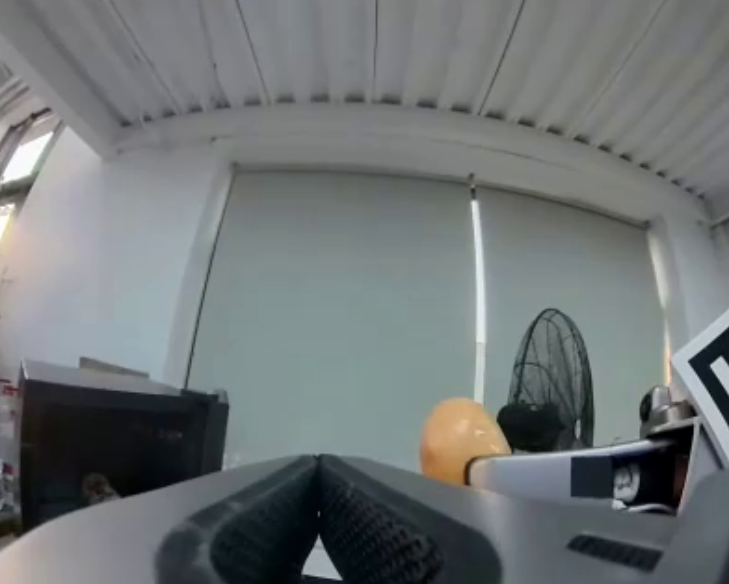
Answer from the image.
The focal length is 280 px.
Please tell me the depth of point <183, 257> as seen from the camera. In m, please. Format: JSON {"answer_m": 1.605}
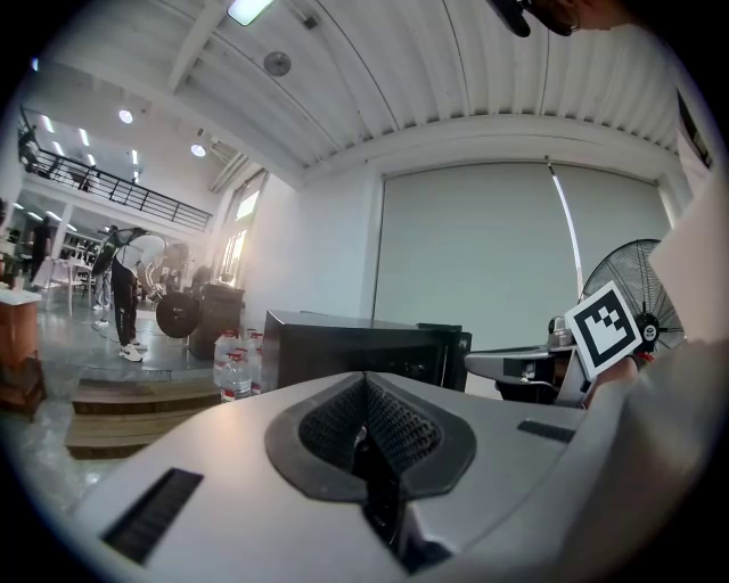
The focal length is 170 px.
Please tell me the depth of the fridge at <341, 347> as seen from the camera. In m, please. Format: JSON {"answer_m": 0.256}
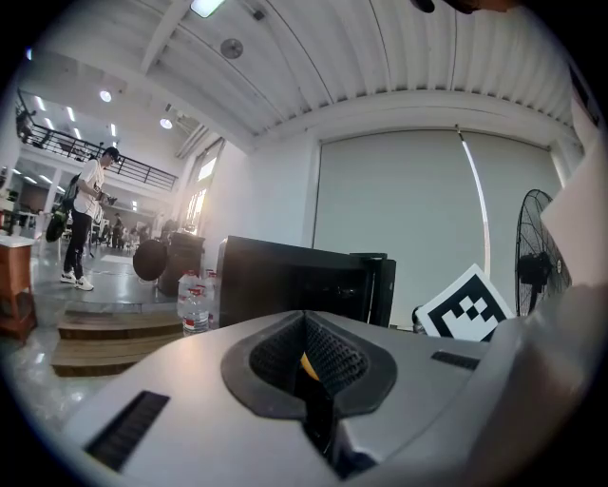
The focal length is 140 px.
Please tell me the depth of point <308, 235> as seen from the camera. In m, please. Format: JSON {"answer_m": 1.642}
